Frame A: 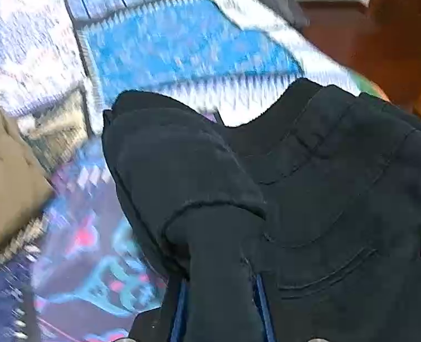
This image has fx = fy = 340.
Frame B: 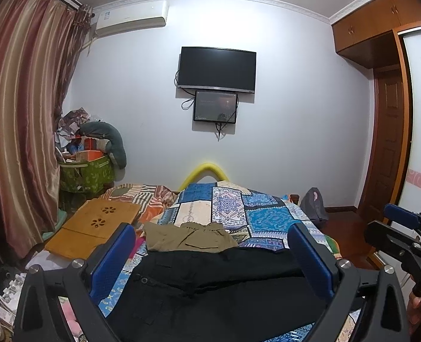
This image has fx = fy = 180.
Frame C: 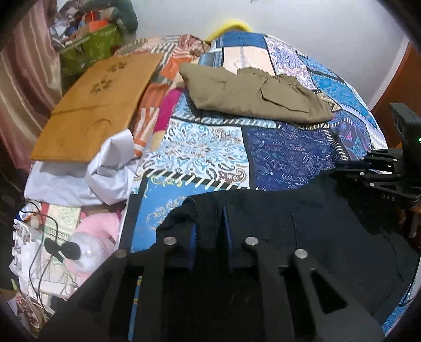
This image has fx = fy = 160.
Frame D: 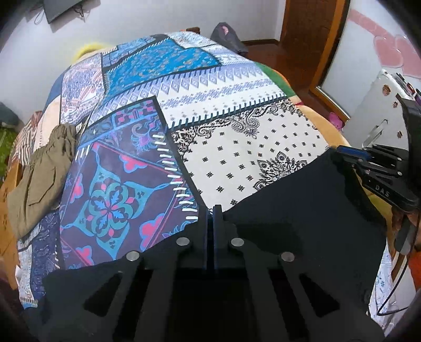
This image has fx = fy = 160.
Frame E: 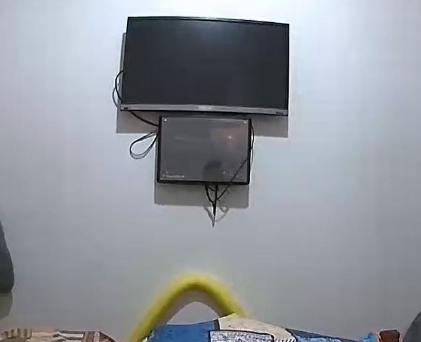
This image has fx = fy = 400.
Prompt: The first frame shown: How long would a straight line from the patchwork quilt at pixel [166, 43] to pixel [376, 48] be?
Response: 172.1 cm

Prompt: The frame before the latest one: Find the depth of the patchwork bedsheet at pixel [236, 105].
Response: 24.1 cm

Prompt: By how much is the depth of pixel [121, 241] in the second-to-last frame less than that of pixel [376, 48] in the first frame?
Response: 159.0 cm

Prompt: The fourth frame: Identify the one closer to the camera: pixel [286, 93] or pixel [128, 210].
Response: pixel [128, 210]

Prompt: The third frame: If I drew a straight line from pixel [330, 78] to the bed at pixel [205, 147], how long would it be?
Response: 66.1 cm

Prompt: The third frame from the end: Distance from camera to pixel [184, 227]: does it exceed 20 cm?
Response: no

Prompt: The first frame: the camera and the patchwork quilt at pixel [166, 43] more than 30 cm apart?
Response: yes

